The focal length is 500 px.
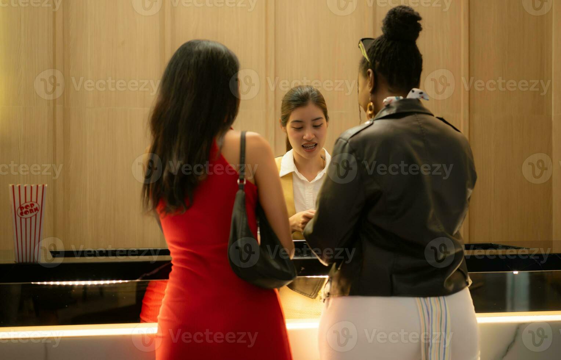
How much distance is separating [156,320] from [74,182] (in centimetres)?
272

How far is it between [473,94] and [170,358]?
399cm

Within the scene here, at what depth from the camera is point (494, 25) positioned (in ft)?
14.7

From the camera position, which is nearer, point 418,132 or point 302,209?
point 418,132

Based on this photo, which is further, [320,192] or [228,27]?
[228,27]

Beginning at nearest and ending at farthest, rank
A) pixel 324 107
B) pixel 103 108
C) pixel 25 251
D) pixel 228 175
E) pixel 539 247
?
pixel 228 175, pixel 25 251, pixel 539 247, pixel 324 107, pixel 103 108

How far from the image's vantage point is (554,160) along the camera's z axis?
4.57 meters

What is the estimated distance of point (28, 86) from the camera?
3.85 m

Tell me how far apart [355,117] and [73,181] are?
238cm

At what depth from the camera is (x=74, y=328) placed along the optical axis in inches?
61.6

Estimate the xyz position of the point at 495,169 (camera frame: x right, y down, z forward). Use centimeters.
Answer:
(195, -9, 453)

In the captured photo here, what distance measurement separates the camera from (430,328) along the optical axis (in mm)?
1240

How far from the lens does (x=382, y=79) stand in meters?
1.37

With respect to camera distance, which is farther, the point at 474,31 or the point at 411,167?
the point at 474,31

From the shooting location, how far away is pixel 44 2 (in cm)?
388

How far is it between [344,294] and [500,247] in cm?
108

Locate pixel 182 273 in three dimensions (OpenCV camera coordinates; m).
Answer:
(-0.25, 0.24, 1.26)

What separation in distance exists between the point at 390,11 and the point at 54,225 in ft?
11.1

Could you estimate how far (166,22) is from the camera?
4.01 metres

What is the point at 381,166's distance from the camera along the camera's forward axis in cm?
125

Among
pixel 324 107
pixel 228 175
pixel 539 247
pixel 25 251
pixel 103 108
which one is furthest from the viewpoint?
pixel 103 108

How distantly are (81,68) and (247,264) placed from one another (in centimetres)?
330

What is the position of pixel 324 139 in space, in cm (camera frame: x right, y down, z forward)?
(24, -22, 277)
